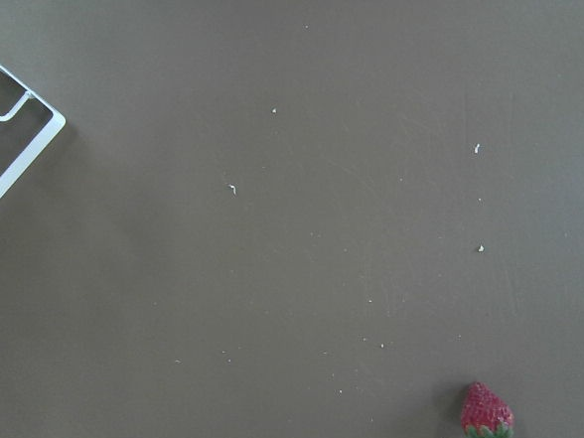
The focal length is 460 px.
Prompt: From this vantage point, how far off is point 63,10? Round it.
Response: 13 in

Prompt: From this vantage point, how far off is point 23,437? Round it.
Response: 12 in

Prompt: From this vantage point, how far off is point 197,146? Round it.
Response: 13 in

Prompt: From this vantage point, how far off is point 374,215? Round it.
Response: 13 in

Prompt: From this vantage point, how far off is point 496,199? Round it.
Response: 13 in

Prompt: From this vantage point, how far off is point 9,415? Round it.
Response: 12 in

